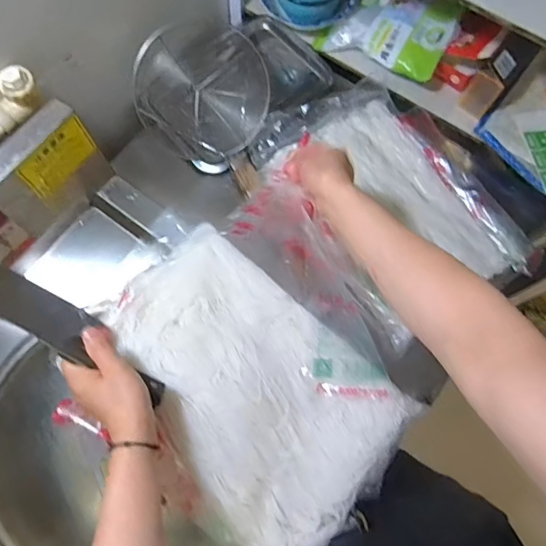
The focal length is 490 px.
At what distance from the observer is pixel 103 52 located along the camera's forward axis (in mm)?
888

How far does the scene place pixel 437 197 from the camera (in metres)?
0.754

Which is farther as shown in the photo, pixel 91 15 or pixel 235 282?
pixel 91 15

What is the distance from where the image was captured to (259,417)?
575mm

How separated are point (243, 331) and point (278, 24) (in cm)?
58.1

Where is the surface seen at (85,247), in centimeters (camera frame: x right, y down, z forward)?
(-26.3, -3.7, 68.8)

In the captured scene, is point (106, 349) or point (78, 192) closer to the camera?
point (106, 349)

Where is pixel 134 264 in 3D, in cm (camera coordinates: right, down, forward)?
(-19.8, -1.3, 70.1)

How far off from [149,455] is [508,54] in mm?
748

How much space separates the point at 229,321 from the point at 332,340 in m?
0.128

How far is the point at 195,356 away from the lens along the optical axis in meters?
0.580

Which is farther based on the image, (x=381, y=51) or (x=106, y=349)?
(x=381, y=51)

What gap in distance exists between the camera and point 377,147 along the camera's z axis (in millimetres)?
791

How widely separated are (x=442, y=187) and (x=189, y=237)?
1.286 ft

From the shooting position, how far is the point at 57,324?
521mm

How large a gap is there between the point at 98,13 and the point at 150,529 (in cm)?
83.0

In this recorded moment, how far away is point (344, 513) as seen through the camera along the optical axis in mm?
556

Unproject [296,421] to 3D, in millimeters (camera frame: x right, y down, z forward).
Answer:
(27, 173, 588)

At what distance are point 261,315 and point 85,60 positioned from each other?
0.600 m

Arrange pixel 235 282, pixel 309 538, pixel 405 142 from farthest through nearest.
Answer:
pixel 405 142
pixel 235 282
pixel 309 538

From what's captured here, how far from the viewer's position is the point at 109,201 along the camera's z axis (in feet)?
2.241

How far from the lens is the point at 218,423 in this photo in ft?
1.835

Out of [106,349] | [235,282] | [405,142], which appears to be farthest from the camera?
[405,142]
